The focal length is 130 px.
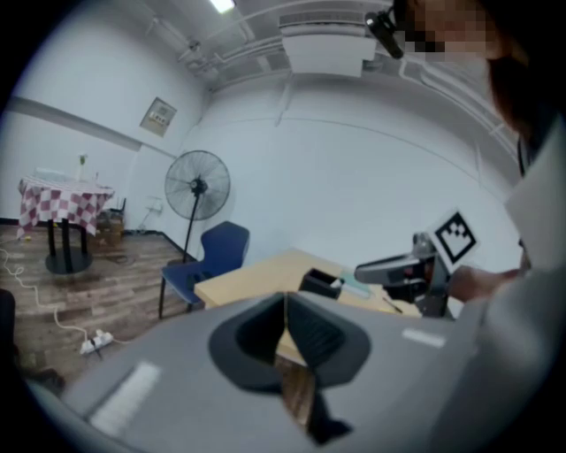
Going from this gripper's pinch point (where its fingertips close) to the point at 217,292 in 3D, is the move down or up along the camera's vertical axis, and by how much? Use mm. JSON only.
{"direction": "down", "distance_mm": 109}

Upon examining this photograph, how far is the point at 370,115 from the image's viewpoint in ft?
3.416

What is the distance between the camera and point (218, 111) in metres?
1.685

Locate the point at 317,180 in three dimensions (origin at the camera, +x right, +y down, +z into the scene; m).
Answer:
(0.304, -0.439, 1.184)

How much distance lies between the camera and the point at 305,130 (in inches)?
48.86

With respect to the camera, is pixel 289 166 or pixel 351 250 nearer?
pixel 351 250

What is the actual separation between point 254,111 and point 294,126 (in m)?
0.711

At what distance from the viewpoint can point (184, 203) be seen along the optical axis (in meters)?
1.265

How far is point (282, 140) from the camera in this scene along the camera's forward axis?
4.298 ft

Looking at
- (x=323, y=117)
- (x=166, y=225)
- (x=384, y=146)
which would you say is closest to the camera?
(x=384, y=146)

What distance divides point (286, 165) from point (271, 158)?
18.8 cm

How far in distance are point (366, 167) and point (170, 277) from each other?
173.4 centimetres

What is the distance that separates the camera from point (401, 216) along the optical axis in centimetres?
94.5

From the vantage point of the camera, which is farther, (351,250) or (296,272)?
(351,250)

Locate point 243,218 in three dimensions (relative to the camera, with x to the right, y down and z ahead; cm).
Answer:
(-43.8, -9.7, 139.4)

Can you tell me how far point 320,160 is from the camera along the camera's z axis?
3.874ft

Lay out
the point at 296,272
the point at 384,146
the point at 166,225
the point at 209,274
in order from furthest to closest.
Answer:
the point at 166,225 > the point at 384,146 > the point at 209,274 > the point at 296,272

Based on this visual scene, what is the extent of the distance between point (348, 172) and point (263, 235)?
1.014 meters

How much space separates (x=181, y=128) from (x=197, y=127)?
28.8 cm

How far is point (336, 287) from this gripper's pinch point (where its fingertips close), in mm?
188

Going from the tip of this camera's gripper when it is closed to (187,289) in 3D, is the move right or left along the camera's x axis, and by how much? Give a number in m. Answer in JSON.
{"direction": "left", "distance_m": 0.556}

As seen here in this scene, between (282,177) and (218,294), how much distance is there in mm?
1207

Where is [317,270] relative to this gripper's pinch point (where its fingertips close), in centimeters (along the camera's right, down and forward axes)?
(7.9, 6.3, 23.2)

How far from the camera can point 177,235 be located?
178.0 centimetres

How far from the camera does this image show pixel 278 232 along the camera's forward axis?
1.273m

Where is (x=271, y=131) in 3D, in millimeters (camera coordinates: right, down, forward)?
(-145, -1119, 1357)

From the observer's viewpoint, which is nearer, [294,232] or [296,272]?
[296,272]
